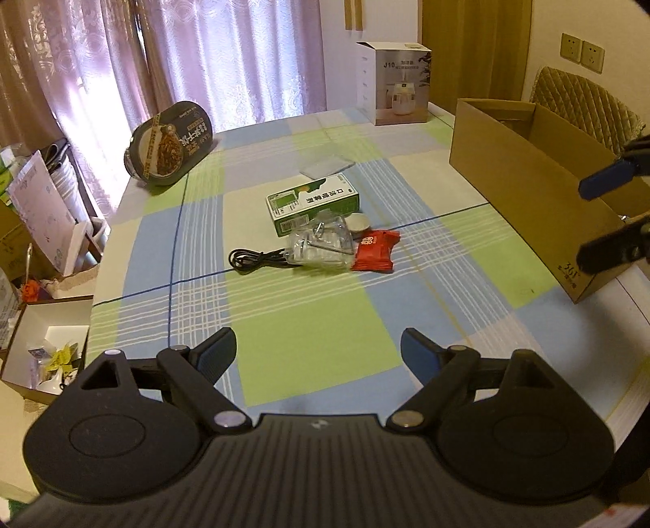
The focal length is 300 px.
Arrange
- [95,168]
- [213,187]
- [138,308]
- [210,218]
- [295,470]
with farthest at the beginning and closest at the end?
[95,168] → [213,187] → [210,218] → [138,308] → [295,470]

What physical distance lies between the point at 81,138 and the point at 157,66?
0.534 m

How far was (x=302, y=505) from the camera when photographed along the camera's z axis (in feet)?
0.121

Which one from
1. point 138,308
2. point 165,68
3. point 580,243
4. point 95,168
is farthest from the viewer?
point 95,168

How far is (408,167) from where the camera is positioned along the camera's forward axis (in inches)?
19.45

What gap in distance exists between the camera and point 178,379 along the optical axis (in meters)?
0.076

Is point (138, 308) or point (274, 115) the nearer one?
point (138, 308)

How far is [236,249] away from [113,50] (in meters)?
1.318

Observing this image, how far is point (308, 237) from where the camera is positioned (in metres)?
0.348

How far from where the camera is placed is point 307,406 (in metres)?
0.237

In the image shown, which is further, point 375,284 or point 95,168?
point 95,168

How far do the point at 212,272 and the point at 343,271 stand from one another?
0.516 feet

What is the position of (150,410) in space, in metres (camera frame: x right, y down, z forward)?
(-0.039, 0.036, 0.056)

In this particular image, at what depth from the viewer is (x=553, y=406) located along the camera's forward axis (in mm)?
50

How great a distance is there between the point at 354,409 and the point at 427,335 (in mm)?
103

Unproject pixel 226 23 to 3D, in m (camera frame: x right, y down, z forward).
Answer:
(-0.431, -1.081, 1.035)

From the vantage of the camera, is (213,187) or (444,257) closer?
(444,257)

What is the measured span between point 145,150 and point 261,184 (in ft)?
0.714

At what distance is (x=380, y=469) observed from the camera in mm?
44

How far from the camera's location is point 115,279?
0.351m

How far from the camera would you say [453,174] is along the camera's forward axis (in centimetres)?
47.6

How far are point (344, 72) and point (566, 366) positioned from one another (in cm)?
127.9

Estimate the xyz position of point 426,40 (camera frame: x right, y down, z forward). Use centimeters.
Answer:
(28.5, -58.3, 62.0)
